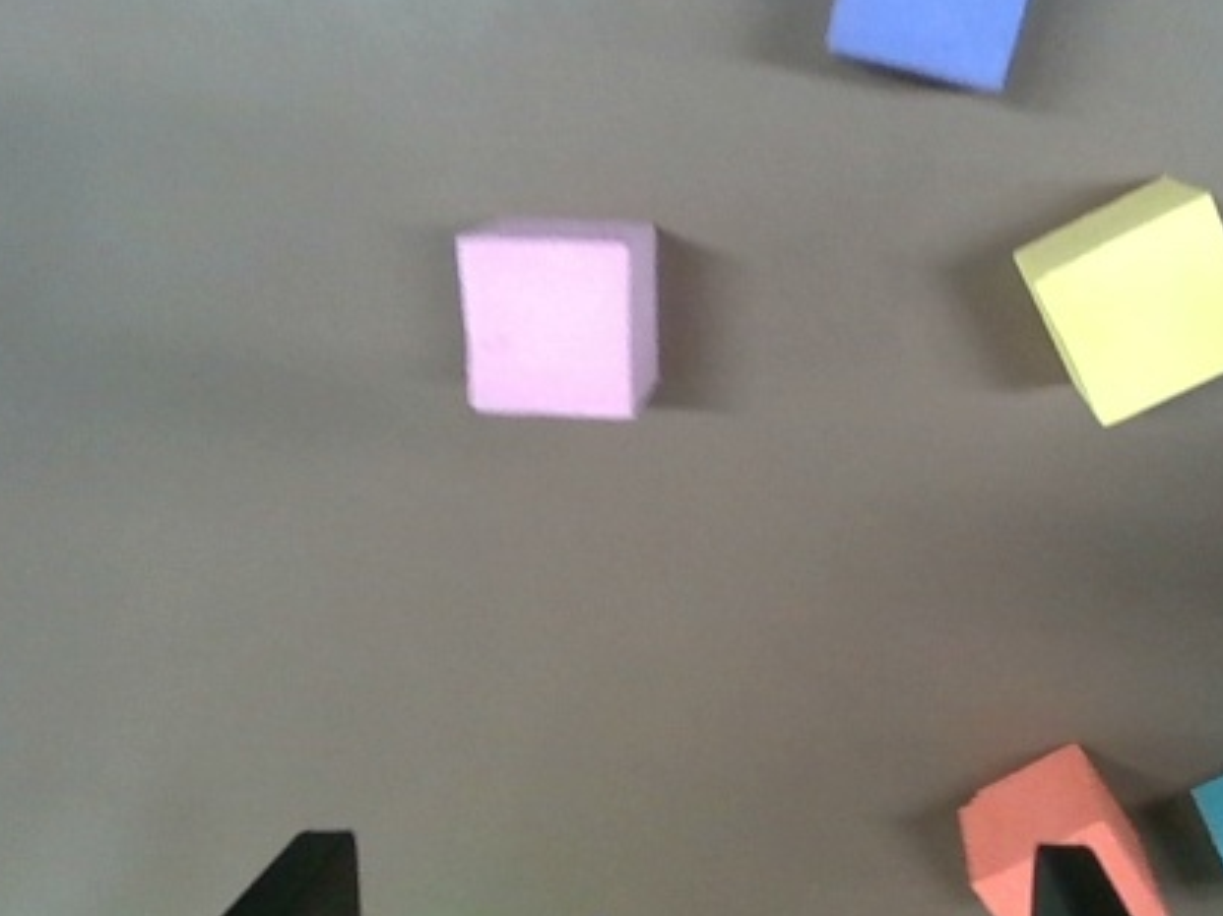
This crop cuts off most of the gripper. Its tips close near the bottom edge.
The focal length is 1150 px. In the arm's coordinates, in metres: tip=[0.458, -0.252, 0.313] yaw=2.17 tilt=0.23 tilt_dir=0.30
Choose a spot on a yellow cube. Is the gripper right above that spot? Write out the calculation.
Yellow cube: pixel (1144, 294)
Where the gripper would land: (794, 382)
Offset right in the picture: about 0.123 m
Offset up in the picture: about 0.045 m
Picture right, in the arm's axes = (cos(yaw), sin(yaw)) = (cos(2.17), sin(2.17)) = (-0.564, 0.826)
Picture up, in the arm's axes = (-sin(yaw), cos(yaw)) = (-0.826, -0.564)
Move = offset right * picture right + offset up * picture up = 0.123 * (-0.564, 0.826) + 0.045 * (-0.826, -0.564) = (-0.107, 0.076) m
New position = tip + move = (0.458, -0.252) + (-0.107, 0.076) = (0.351, -0.176) m
Length of the move = sqrt((-0.107)^2 + 0.076^2) = 0.131 m
Lined up (within 0.02 m)? 0.131 >= 0.02, so no
